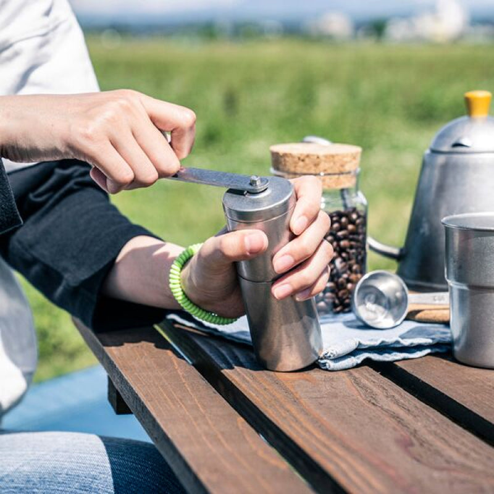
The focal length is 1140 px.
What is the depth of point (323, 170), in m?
1.012
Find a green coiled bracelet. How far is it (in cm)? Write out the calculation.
Position in the image: (182, 294)
Edges: (175, 259), (213, 323)
Span in pixels = sqrt((213 - 175)**2 + (323 - 259)**2) = 74 px
True span ~ 6.2 cm
Distance from the camera = focal length * true span / span in pixels = 1140 * 6.2 / 74 = 95.5 cm
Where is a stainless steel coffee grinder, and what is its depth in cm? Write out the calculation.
Position in the image: (257, 275)
Edges: (239, 175), (294, 370)
Span in pixels = sqrt((294 - 239)**2 + (370 - 175)**2) = 203 px
True span ~ 15.1 cm
Distance from the camera = focal length * true span / span in pixels = 1140 * 15.1 / 203 = 84.8 cm
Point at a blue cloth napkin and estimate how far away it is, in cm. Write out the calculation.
Position in the image: (352, 338)
Edges: (167, 316), (449, 346)
Span in pixels = sqrt((449 - 167)**2 + (346 - 316)**2) = 284 px
True span ~ 22.5 cm
Distance from the camera = focal length * true span / span in pixels = 1140 * 22.5 / 284 = 90.3 cm
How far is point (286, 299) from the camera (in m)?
0.848
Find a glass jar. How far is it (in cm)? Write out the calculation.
Position in the image: (338, 210)
Edges: (313, 138), (350, 309)
Span in pixels = sqrt((350 - 313)**2 + (309 - 138)**2) = 175 px
True span ~ 15.9 cm
Distance from the camera = focal length * true span / span in pixels = 1140 * 15.9 / 175 = 103.6 cm
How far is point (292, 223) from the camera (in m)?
0.830
